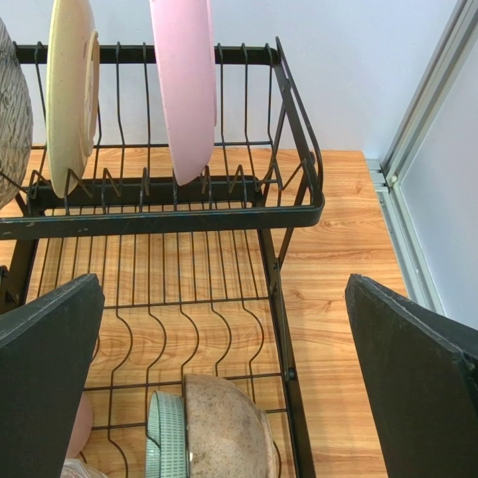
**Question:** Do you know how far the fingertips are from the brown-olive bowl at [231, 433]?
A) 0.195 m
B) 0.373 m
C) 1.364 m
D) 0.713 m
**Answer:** A

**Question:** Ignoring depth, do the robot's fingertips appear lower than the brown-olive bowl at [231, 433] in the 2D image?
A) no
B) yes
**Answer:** A

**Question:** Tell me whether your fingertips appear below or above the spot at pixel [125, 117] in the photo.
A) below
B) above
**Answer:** A

